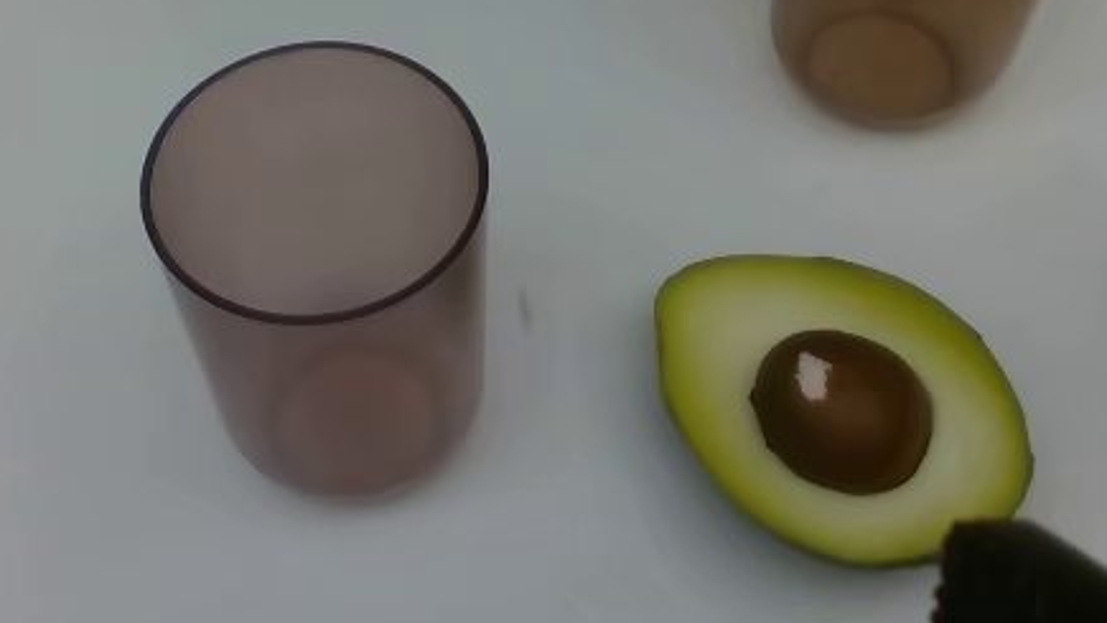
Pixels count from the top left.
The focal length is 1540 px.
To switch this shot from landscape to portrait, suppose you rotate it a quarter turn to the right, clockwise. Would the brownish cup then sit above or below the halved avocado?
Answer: above
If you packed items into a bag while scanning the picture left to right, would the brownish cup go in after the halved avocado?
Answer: no
